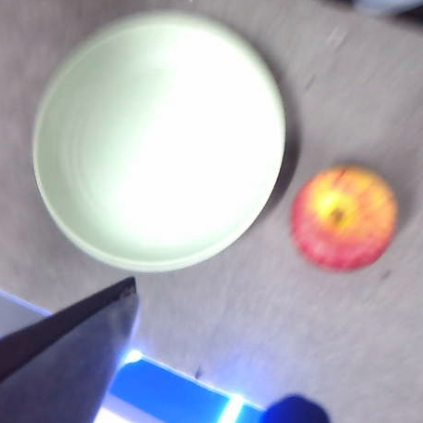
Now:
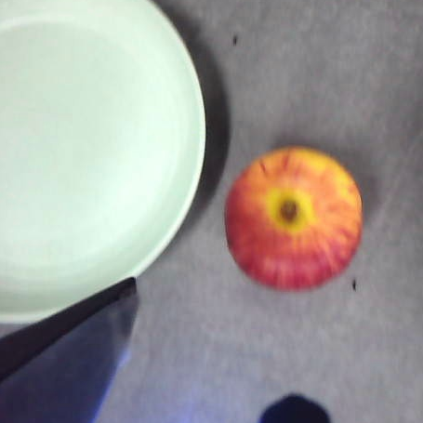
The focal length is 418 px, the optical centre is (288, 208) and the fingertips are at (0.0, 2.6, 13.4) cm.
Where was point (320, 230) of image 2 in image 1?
[359, 230]
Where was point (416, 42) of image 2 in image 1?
out of view
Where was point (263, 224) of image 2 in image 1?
[317, 222]
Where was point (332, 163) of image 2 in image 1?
[376, 181]
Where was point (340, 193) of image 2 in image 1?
[377, 206]
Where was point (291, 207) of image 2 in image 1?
[339, 212]
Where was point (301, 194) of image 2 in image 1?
[347, 204]
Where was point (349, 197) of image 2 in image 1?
[383, 209]
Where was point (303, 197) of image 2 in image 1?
[348, 206]
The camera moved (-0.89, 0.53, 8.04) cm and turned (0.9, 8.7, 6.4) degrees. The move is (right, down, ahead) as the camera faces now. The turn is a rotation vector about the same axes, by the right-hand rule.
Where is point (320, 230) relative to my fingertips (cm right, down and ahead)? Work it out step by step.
Match in image 1: (359, 230)
Lens distortion: small
With the camera's turn undone = (359, 230) rotated by (-0.9, -8.7, -6.4) degrees = (297, 232)
Shift in x = 297 - 320 = -23 px
Pixels from centre = 297 - 288 = 9 px
Depth = (focal length · move right - pixels from centre · move ahead) / shift = (418 · (-0.89) - 9 · 8.04) / (-23) = (-372.02 - 72.36) / (-23) = -444.38 / (-23) = 19.3 cm
Right of the camera = (x - centre x) · depth / focal length = (320 - 288) · 19.3 / 418 = 1.5 cm
Down from the camera = (y - centre y) · depth / focal length = (230 - 208) · 19.3 / 418 = 1.0 cm
From the fingertips = (right, down, depth) - fingertips = (1.5, 1.0, 19.3) - (0.0, 2.6, 13.4) = (1.5, -1.6, 5.9) cm
Would closing now pinch that exact spot? no
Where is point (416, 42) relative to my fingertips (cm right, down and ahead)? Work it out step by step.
Match in image 1: out of view, so can't triangulate
Estimated depth ≈ 26.5 cm
Right of the camera = (x - centre x) · depth / focal length = (416 - 288) · 26.5 / 418 = 8.1 cm
Down from the camera = (y - centre y) · depth / focal length = (42 - 208) · 26.5 / 418 = -10.5 cm
From the fingertips = (right, down, depth) - fingertips = (8.1, -10.5, 26.5) - (0.0, 2.6, 13.4) = (8.1, -13.1, 13.1) cm
Would closing now pinch that exact spot? no
